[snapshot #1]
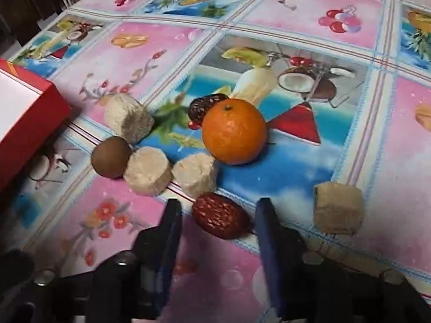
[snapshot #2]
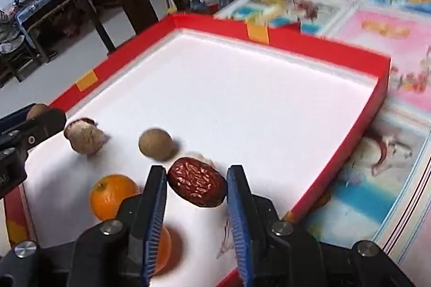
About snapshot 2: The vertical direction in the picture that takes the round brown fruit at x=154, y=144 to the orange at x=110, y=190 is down.
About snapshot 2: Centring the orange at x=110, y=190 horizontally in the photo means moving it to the right.
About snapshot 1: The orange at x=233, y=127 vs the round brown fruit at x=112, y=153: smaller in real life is the round brown fruit.
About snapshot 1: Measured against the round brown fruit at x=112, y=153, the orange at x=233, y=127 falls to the right in the image.
